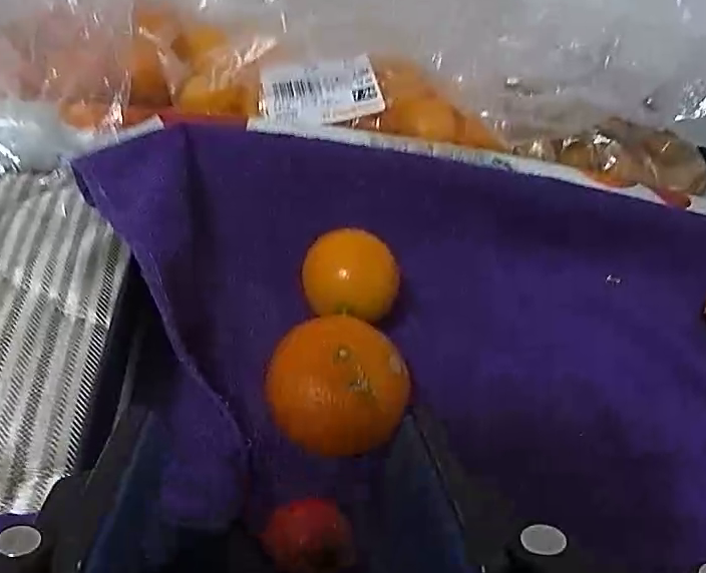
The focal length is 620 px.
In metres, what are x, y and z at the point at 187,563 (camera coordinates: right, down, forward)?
(-0.038, 0.066, 0.132)

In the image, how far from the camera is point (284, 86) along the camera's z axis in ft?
0.947

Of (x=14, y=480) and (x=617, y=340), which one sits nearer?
(x=14, y=480)

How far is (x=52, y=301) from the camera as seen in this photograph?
0.649 ft

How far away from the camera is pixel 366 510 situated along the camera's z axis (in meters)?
0.163

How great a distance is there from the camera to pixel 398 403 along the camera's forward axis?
169 mm

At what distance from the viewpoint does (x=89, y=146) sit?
0.227m

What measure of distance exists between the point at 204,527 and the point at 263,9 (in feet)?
0.765

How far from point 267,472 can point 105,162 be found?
4.72 inches

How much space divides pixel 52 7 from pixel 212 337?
6.87 inches

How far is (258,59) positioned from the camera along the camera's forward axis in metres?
0.281

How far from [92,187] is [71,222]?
0.043 m

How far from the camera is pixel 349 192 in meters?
0.240

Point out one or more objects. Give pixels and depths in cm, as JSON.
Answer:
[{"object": "little red fruit", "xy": [308, 539], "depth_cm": 13.6}, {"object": "crinkly plastic bag", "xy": [290, 71], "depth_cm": 29.1}, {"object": "purple towel", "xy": [541, 372], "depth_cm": 21.9}]

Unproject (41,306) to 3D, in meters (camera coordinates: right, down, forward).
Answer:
(-0.108, 0.007, 0.195)

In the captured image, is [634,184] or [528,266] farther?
[634,184]

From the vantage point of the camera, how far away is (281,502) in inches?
6.28

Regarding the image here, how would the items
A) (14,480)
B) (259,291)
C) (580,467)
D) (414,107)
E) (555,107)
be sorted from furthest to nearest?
(555,107) > (414,107) > (259,291) > (580,467) > (14,480)
